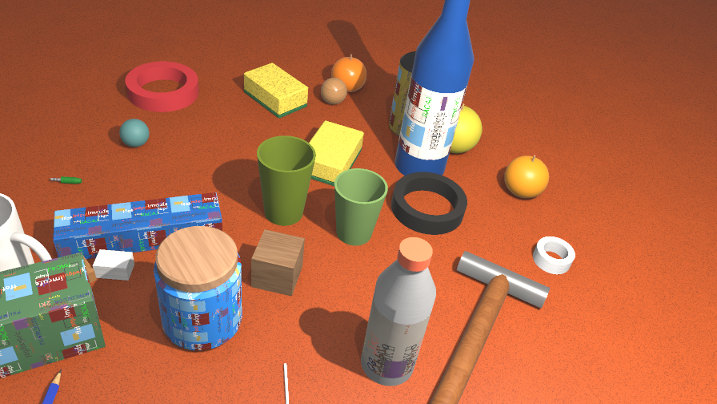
How far does the sponge at (275,90) lie from the point of view of this shot? Answer: About 38.6 inches.
Depth reading at point (579,168)? Answer: About 38.7 inches.
Is the jar at (198,287) or point (150,70) the nearer one? Answer: The jar at (198,287).
How far does the camera sit from the bottle at (399,315)? Answer: About 22.9 inches.
how much deeper in the frame is point (370,167) than point (95,220) Answer: About 7.6 inches.
